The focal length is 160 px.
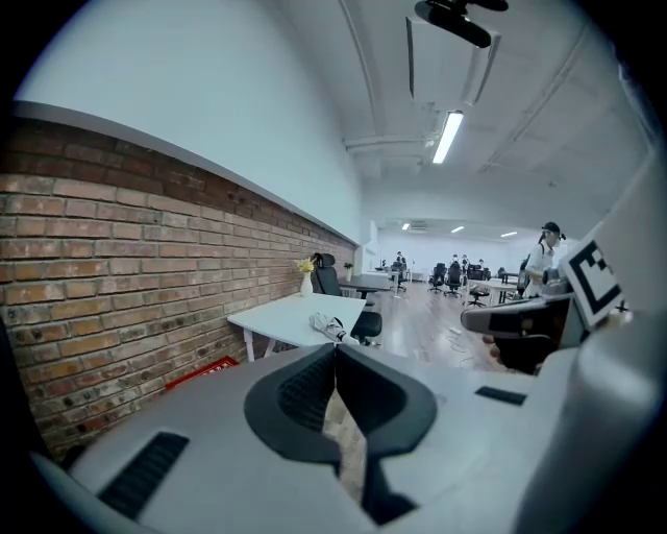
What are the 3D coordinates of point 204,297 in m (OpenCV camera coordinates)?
(-0.585, 0.141, 0.603)

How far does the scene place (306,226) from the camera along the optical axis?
58.21 inches

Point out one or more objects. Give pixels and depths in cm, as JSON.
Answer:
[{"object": "umbrella", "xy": [328, 329], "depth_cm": 60.5}]

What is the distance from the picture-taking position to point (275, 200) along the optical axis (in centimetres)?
92.9

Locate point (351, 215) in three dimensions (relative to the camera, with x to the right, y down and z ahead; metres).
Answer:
(0.344, -0.900, 2.638)

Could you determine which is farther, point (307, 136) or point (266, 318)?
point (307, 136)

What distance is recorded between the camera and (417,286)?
224.87 inches

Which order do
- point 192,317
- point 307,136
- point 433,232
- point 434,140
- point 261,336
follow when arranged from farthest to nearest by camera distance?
point 433,232 → point 434,140 → point 307,136 → point 261,336 → point 192,317

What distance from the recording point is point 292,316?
2.729 ft

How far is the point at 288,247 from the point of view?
1225mm

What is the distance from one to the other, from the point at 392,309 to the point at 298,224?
119.00 inches

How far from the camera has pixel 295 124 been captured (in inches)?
35.42

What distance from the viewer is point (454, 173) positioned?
2864 millimetres

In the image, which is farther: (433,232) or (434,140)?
(433,232)

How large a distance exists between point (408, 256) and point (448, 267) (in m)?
1.612

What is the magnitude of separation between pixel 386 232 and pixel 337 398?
213.41 inches

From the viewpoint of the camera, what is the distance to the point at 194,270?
21.77 inches

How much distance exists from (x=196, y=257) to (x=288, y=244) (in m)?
0.711
